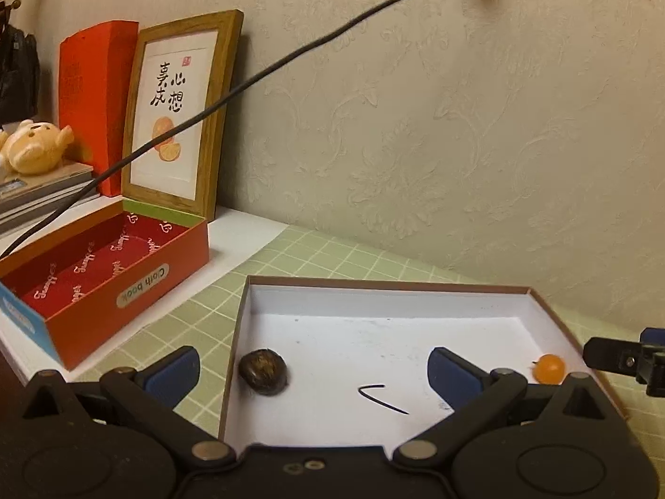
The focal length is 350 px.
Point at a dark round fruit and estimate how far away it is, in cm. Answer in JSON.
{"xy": [262, 369], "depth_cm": 25.6}
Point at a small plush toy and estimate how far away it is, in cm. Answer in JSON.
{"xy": [36, 147], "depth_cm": 49.3}
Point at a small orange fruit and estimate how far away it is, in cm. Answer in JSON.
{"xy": [548, 369], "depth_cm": 27.3}
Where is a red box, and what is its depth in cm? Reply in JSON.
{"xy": [97, 57], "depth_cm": 48.6}
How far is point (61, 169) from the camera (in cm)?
56.7
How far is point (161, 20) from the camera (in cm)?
50.5
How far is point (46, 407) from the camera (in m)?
0.07
